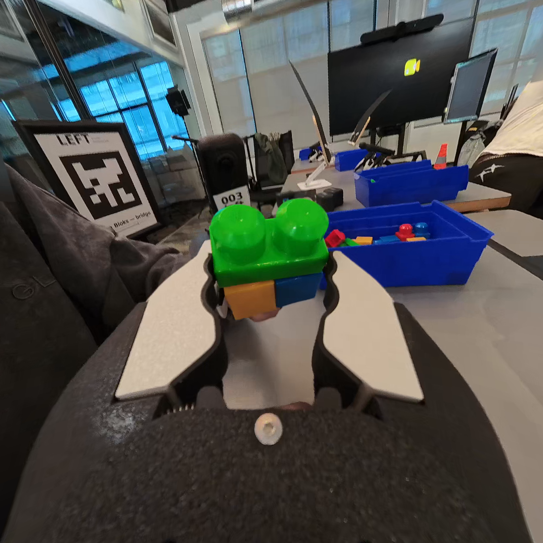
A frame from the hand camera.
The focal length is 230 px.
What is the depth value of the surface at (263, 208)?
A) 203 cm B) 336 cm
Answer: B) 336 cm
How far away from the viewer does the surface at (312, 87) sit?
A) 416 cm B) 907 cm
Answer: A) 416 cm
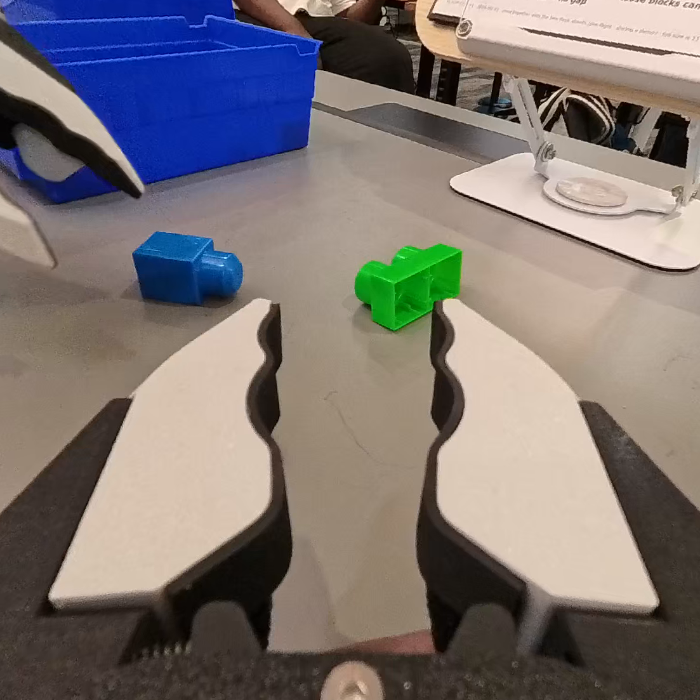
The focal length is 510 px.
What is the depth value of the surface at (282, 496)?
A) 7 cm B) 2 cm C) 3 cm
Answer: A) 7 cm
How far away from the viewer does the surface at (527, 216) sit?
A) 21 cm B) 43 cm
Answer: B) 43 cm
